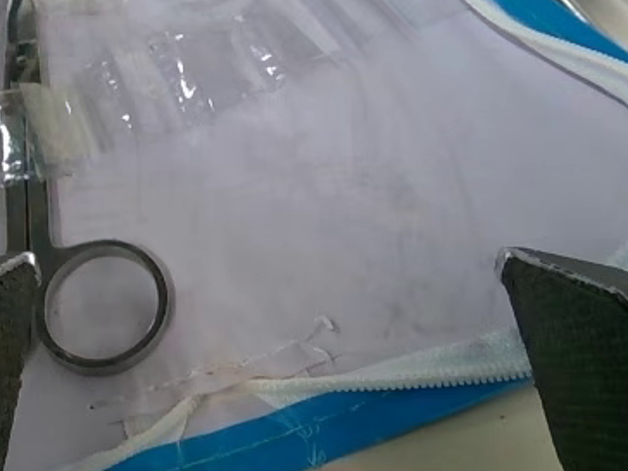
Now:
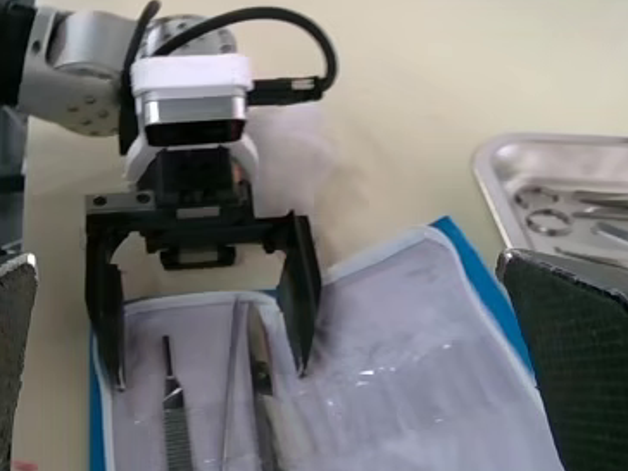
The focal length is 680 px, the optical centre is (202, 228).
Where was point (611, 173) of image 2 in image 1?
out of view
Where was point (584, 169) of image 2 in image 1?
out of view
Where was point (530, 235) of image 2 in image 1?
out of view
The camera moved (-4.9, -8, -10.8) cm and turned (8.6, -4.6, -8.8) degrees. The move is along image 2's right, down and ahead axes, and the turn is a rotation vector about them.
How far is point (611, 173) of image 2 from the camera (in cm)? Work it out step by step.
Match in image 1: out of view, so can't triangulate
Depth by eye ≈ 39.5 cm
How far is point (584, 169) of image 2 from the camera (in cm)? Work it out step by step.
Match in image 1: out of view, so can't triangulate
Depth by eye ≈ 39.5 cm
